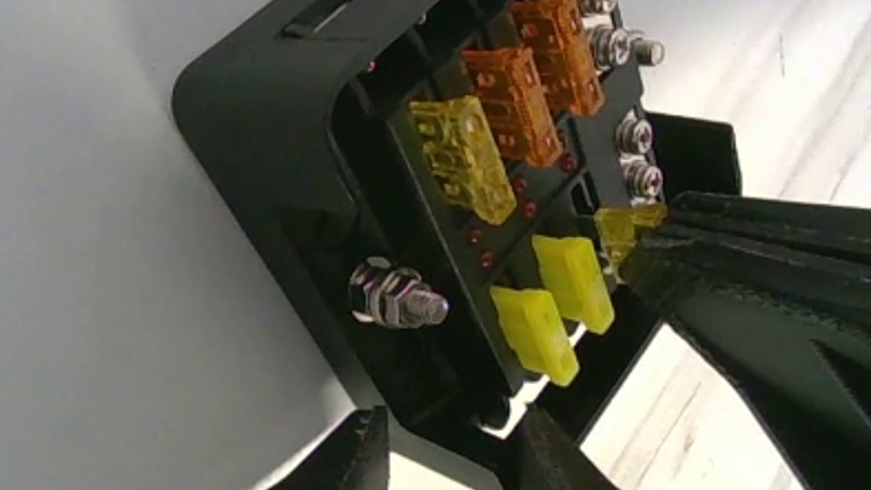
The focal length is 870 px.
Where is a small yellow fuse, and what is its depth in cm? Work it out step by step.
Location: (459, 145)
Opposite edges: (443, 103), (485, 220)
Size in pixels = sqrt((485 - 443)**2 + (220 - 103)**2) = 124 px
True size ~ 1.7 cm
Distance from the camera = focal length * true size / size in pixels = 870 * 1.7 / 124 = 11.9 cm
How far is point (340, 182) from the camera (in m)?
0.097
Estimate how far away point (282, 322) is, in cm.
14.5
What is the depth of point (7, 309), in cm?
11.1
